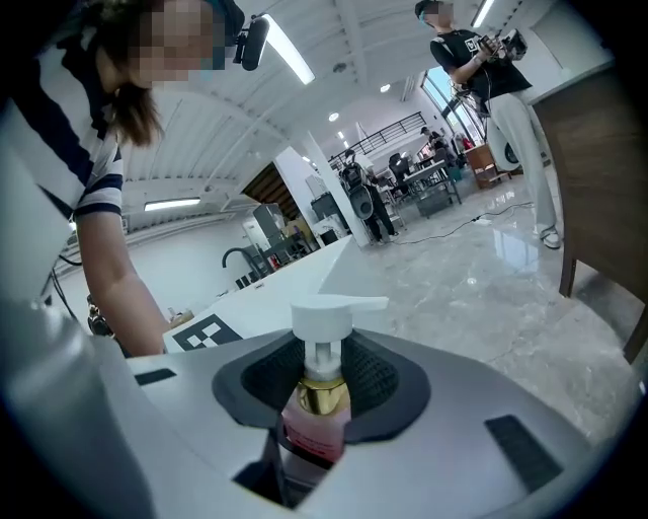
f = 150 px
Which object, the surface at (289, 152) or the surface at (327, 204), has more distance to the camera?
the surface at (289, 152)
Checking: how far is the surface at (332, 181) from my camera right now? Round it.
approx. 2.7 meters
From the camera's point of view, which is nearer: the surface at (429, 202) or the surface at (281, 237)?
the surface at (429, 202)
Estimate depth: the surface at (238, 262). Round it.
approx. 4.3 meters
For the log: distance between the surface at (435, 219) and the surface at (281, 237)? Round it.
approx. 3.1 meters
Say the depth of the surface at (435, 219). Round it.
approx. 2.0 meters
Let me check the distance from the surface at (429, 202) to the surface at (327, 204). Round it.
approx. 2.0 meters
